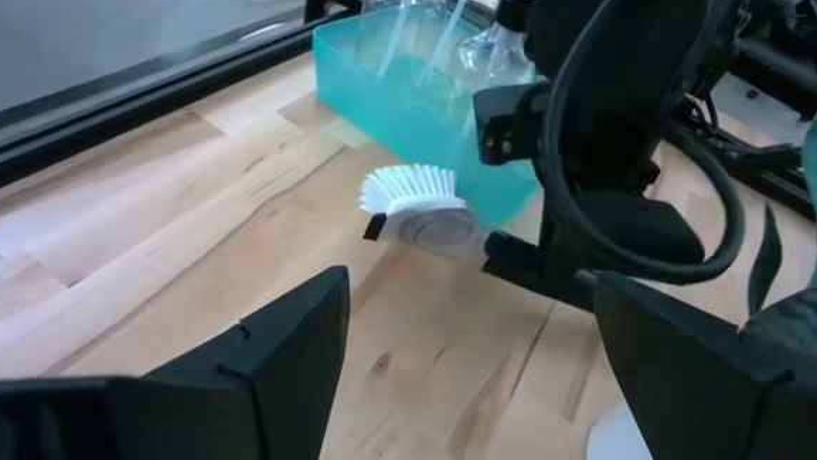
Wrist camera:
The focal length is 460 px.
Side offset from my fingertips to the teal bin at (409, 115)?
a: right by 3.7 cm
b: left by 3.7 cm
b

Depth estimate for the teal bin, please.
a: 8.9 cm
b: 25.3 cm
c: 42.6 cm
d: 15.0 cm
c

